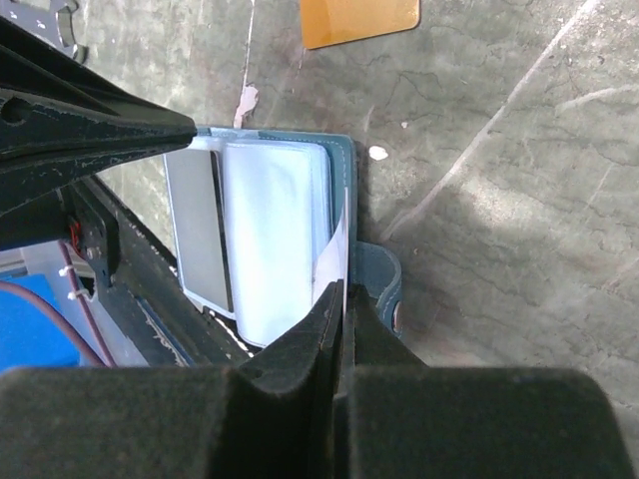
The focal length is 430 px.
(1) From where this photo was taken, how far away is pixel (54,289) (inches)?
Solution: 22.5 in
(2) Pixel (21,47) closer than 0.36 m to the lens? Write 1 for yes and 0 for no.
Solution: 1
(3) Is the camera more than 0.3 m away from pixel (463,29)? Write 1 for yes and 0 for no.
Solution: 0
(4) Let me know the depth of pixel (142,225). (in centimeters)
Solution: 34.0 cm
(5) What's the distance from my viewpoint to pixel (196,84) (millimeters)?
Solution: 235 mm
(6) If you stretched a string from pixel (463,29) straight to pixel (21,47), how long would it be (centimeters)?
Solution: 16.1 cm
